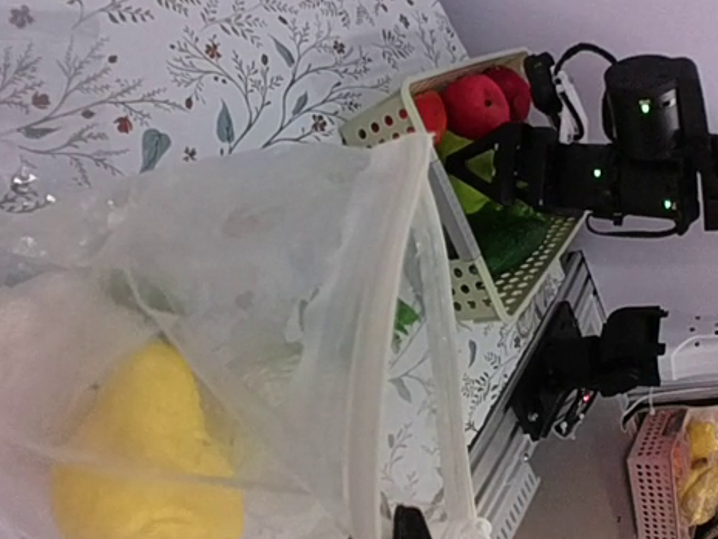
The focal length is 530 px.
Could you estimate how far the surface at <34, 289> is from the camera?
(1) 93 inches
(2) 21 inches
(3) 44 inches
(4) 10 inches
4
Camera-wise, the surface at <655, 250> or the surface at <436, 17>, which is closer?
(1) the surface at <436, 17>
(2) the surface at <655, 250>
1
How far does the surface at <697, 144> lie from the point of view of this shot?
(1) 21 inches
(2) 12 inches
2
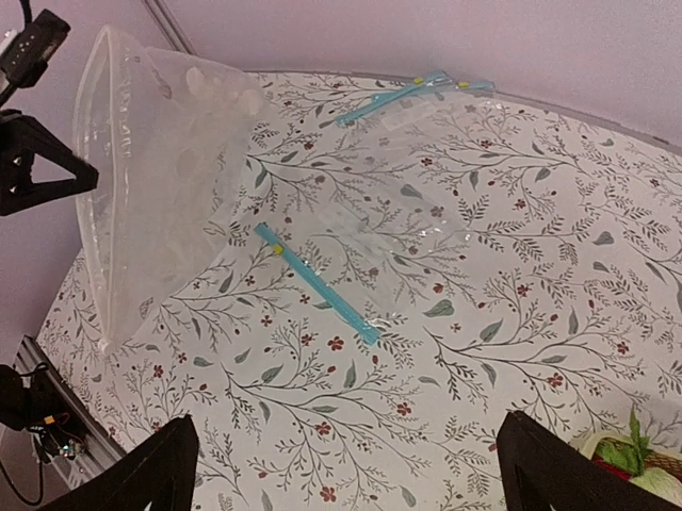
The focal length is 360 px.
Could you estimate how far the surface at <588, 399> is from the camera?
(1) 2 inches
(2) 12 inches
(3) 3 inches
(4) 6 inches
2
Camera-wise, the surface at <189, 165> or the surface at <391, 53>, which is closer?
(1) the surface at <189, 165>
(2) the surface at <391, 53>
1
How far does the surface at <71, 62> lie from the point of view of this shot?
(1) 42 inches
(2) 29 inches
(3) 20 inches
3
